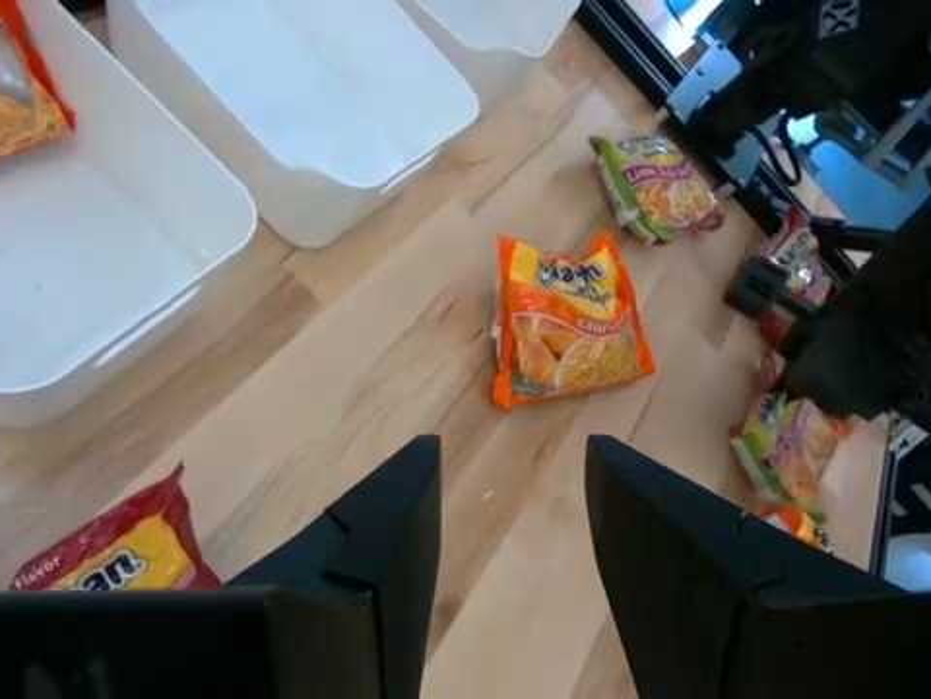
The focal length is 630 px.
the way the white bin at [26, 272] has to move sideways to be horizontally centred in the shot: right.
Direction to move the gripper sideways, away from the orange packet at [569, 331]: left.
